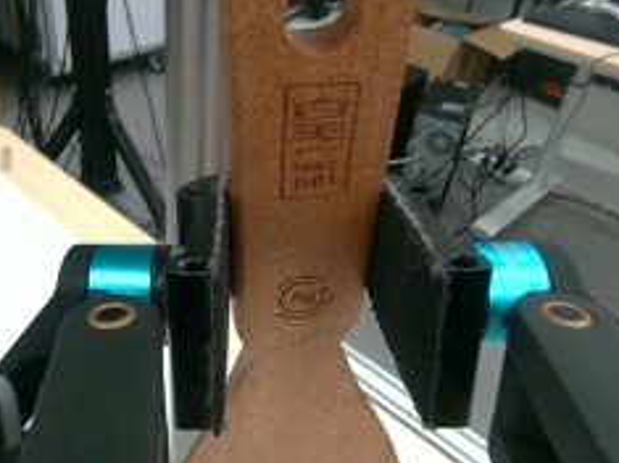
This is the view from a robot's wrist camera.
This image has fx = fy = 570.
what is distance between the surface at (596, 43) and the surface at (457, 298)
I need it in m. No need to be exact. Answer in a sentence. The surface at (596, 43) and the surface at (457, 298) sit about 1.5 m from each other.
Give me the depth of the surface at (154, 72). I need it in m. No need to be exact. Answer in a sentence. Relative to the camera, the surface at (154, 72) sits at a depth of 2.5 m.
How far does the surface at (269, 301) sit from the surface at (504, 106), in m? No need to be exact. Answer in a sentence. The distance of the surface at (504, 106) from the surface at (269, 301) is about 2.6 m.
